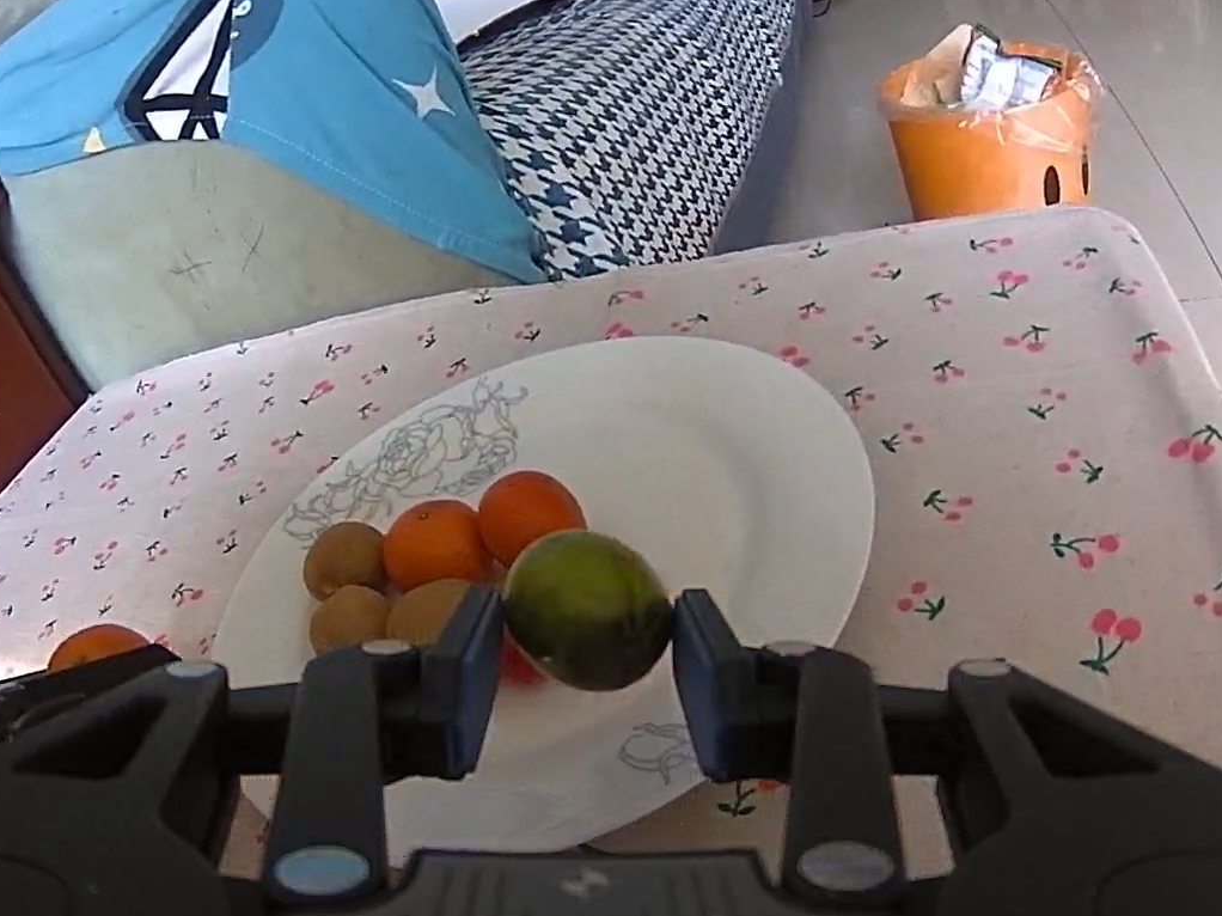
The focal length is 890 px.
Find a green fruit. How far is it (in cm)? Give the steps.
Location: (584, 606)
Opposite edges: (545, 673), (629, 547)
Apparent size = sqrt((629 - 545)^2 + (673 - 547)^2) = 151 px
Actual size: about 2.5 cm
Depth = focal length * actual size / apparent size = 890 * 2.5 / 151 = 14.7 cm
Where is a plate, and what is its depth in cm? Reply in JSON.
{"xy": [710, 455], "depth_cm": 27.2}
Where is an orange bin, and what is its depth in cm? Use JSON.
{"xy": [1022, 158], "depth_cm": 63.7}
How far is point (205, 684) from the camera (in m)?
0.08
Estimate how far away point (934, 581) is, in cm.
21.1
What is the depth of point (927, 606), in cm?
20.6
